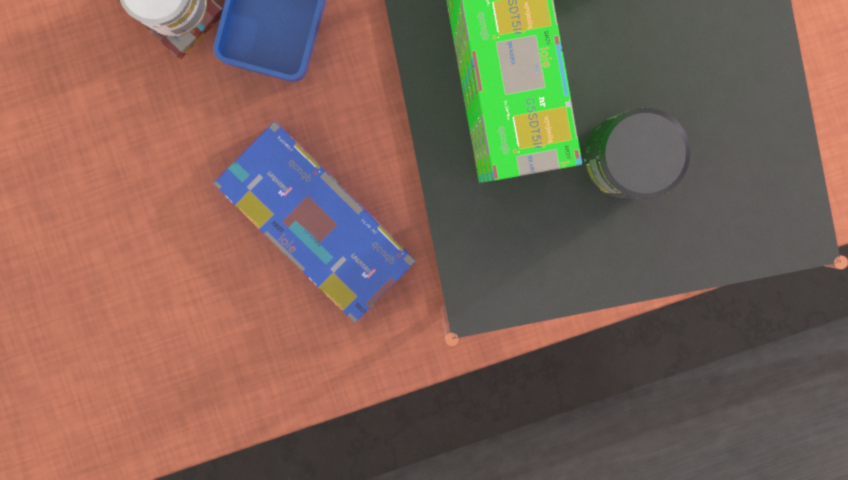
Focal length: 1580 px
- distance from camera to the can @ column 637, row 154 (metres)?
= 1.14
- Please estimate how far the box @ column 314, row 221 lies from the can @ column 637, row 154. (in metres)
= 0.49
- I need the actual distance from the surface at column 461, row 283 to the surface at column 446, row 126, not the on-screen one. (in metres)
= 0.13
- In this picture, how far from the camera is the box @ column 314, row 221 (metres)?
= 1.55
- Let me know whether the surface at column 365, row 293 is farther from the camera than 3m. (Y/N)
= N
